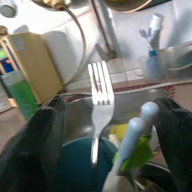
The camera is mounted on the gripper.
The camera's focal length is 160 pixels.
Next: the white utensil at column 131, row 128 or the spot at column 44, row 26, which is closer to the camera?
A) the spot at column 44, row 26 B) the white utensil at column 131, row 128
B
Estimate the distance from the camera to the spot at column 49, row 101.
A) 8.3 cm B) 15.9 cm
A
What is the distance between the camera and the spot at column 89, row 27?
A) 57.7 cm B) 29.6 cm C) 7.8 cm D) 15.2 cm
A
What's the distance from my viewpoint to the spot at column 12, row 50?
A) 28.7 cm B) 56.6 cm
B
